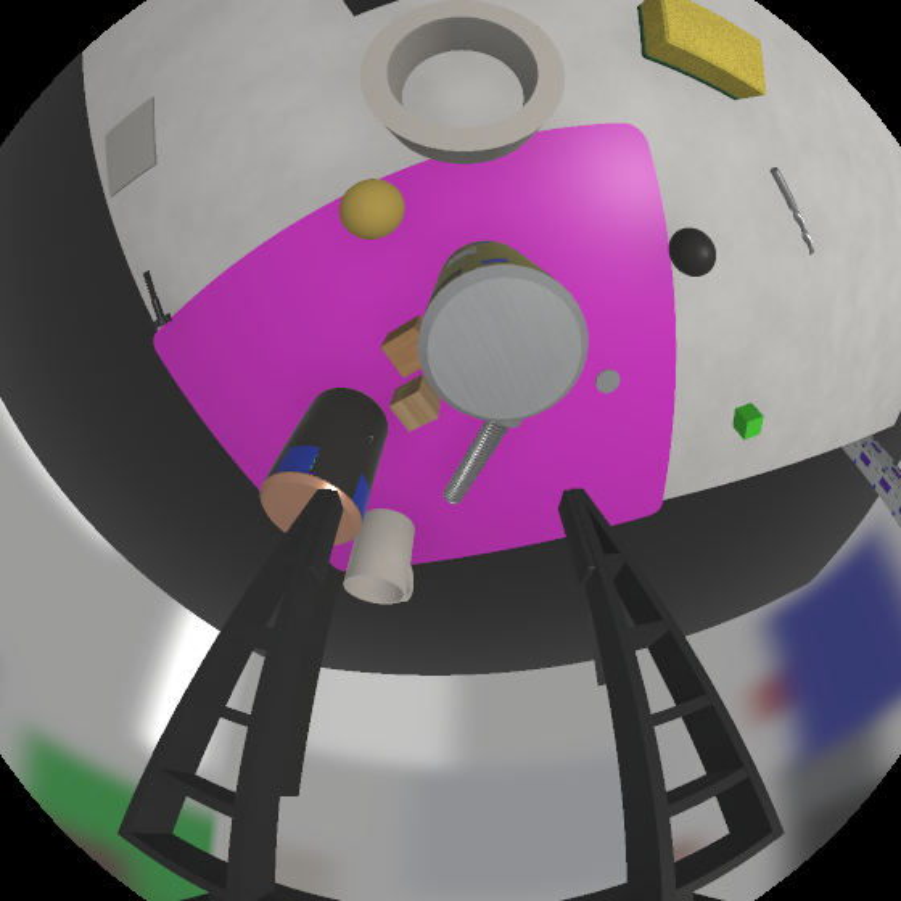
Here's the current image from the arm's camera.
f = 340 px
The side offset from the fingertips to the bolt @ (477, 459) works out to 22 mm right.
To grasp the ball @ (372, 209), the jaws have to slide left.
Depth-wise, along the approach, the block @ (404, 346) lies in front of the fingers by 137 mm.
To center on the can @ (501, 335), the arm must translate right.
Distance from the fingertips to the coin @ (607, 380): 206 mm.
